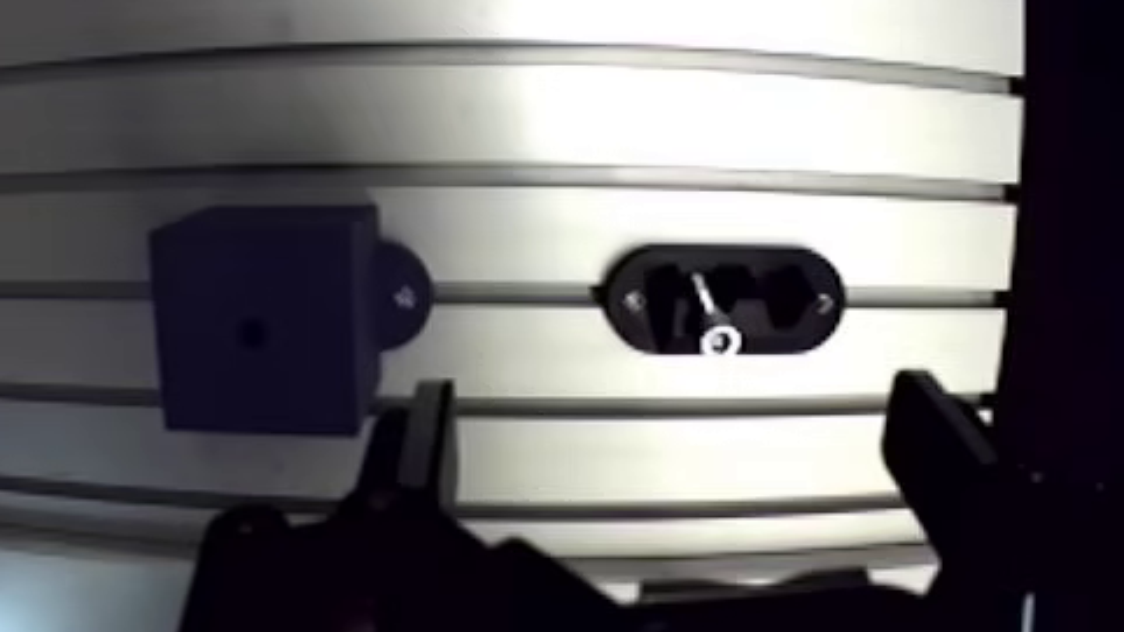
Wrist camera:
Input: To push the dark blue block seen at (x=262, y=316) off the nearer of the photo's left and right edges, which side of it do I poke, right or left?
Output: right
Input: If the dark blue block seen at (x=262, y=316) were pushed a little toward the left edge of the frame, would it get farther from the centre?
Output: yes
